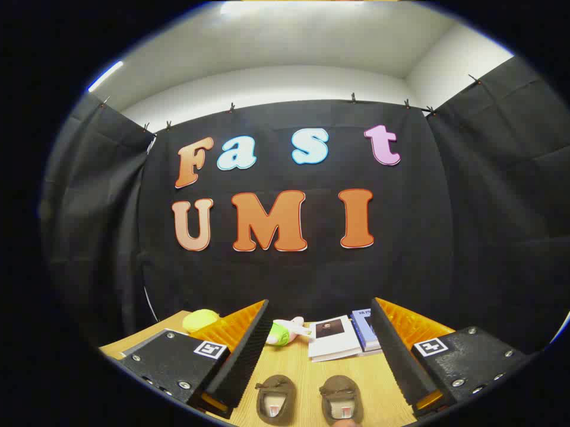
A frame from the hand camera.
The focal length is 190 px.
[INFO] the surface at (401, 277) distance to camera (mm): 764
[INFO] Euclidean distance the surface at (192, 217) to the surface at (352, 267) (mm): 867
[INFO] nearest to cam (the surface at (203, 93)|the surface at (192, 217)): surface at (192, 217)
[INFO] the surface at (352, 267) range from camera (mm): 809
